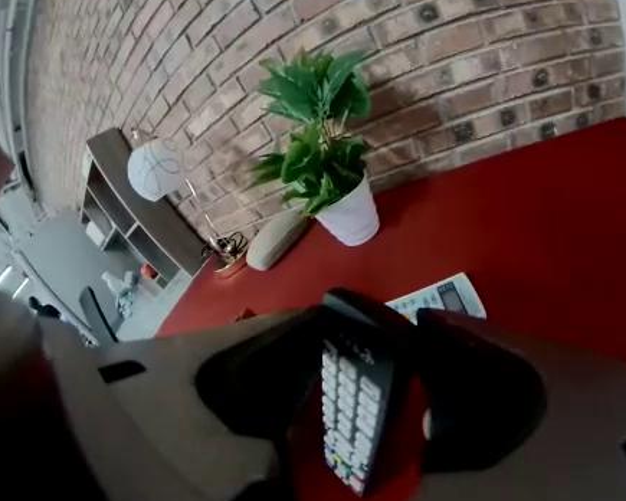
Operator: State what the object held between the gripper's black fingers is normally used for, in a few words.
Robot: Controlling a TV or similar device
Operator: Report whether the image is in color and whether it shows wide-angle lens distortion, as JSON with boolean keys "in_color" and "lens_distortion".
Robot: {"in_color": true, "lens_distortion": true}
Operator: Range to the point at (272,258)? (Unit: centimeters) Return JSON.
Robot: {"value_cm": 46.8}
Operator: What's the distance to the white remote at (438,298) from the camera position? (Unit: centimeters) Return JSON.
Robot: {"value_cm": 19.5}
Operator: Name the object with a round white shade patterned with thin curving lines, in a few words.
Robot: A table lamp
